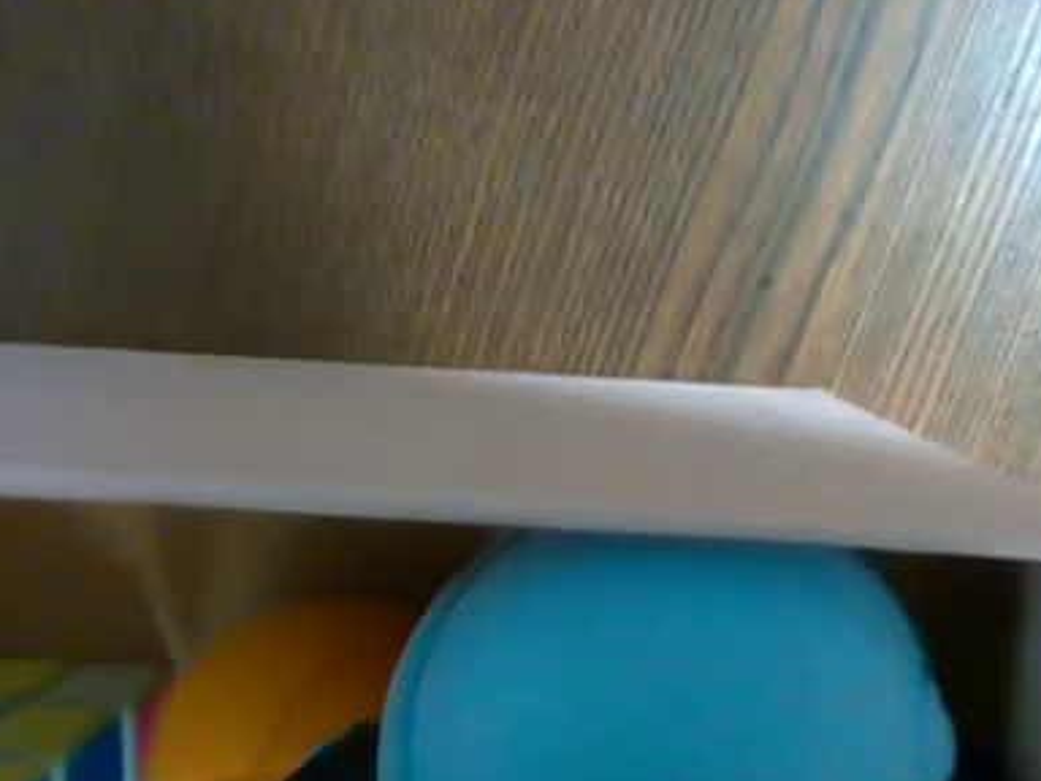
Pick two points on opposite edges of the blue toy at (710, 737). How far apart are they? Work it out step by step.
Physical span ≈ 5.2 cm
Edge pixels: (383, 737), (952, 737)
Span in the image = 952 − 383 = 569 px
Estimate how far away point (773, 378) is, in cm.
17.0
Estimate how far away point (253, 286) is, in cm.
16.4
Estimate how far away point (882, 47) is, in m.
0.16
